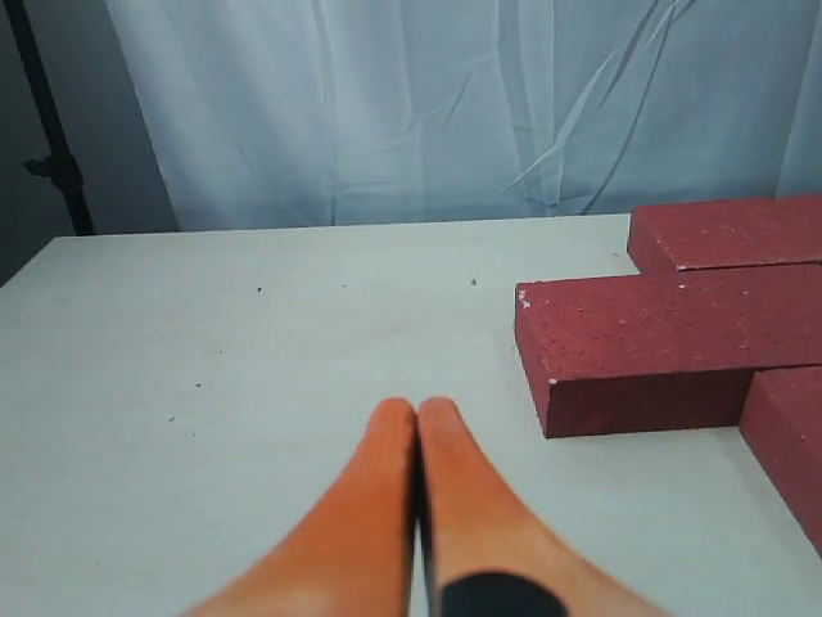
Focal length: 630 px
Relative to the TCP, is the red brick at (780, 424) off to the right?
yes
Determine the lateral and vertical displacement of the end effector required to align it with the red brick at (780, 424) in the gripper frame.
right 21.4 cm, then down 13.7 cm
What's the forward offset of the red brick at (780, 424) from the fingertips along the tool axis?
21.7 cm
